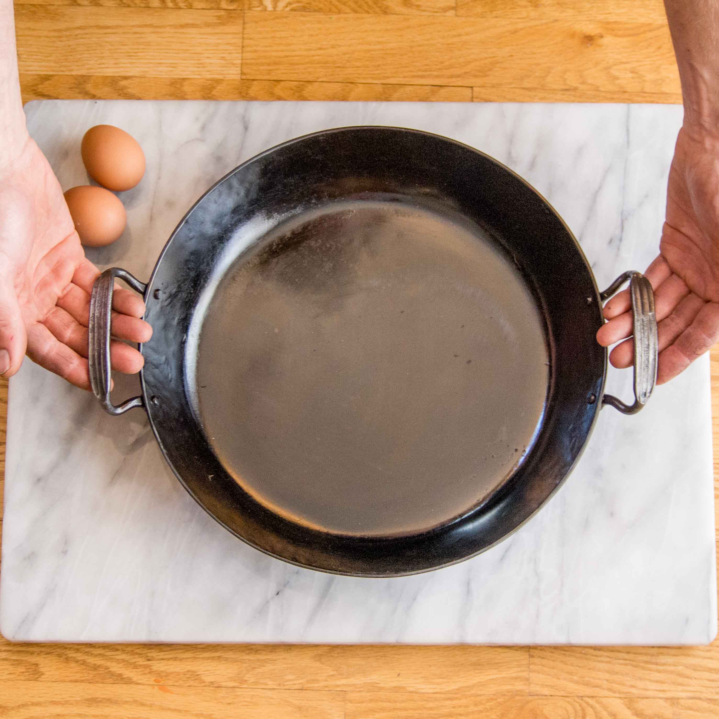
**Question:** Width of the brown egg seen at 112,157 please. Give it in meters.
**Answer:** Approx. 0.046 m

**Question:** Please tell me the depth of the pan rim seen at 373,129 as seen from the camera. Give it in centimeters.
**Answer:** Approx. 74.9 cm

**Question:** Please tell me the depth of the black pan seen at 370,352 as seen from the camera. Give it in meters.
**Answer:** Approx. 0.783 m

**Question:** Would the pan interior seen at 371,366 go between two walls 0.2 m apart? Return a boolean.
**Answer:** False

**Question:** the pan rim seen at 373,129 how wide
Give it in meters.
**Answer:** Approx. 0.353 m

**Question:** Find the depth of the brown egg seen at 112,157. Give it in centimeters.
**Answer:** Approx. 77.1 cm

